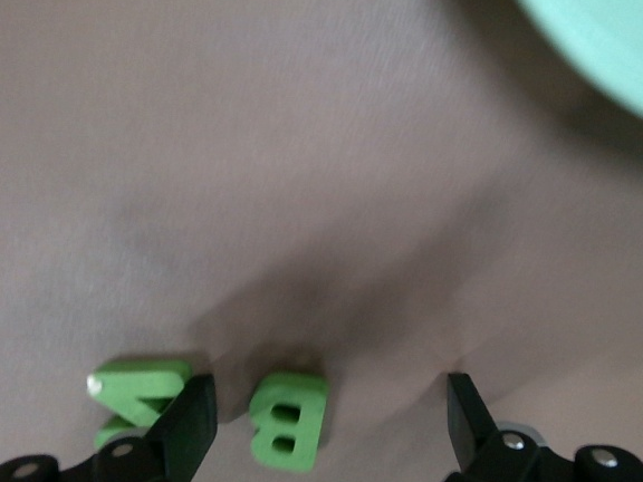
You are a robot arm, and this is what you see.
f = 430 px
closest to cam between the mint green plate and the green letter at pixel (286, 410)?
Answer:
mint green plate
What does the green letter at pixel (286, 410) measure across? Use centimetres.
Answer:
2.4
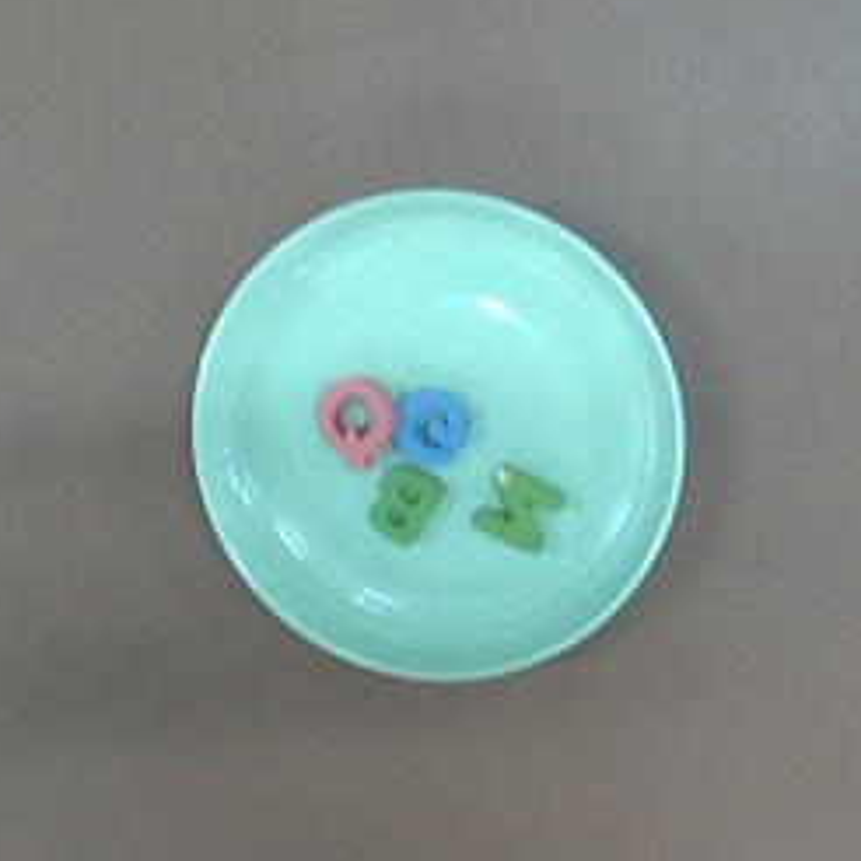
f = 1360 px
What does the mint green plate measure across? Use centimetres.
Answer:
19.7
